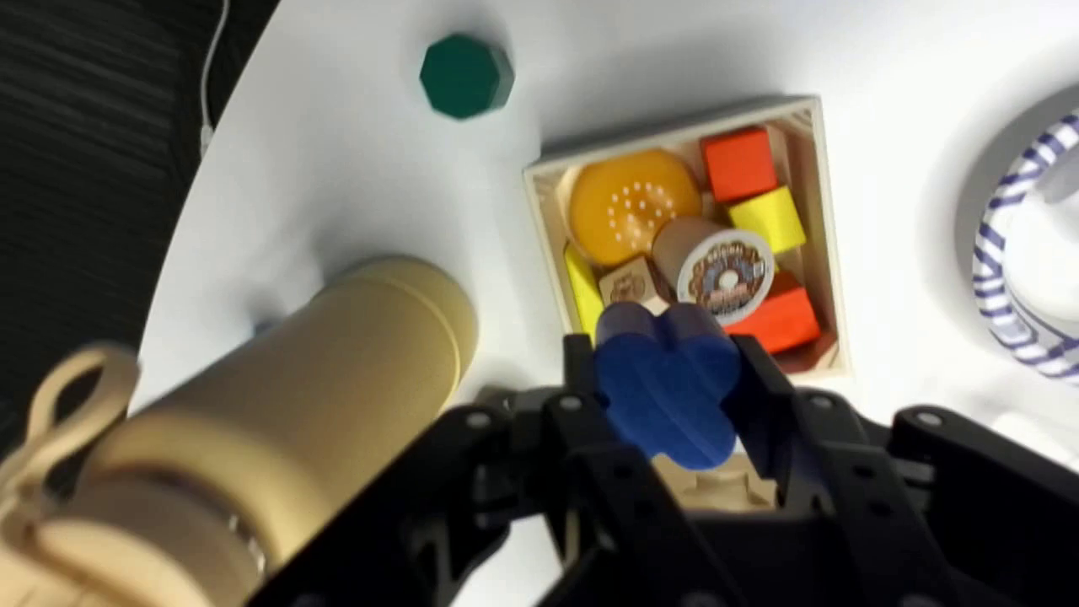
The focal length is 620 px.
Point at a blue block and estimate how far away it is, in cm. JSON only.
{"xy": [674, 400], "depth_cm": 15.5}
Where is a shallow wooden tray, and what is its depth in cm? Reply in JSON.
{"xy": [825, 253], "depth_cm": 28.5}
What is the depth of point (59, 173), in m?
1.16
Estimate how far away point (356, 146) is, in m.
0.36
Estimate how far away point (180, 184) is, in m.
1.14
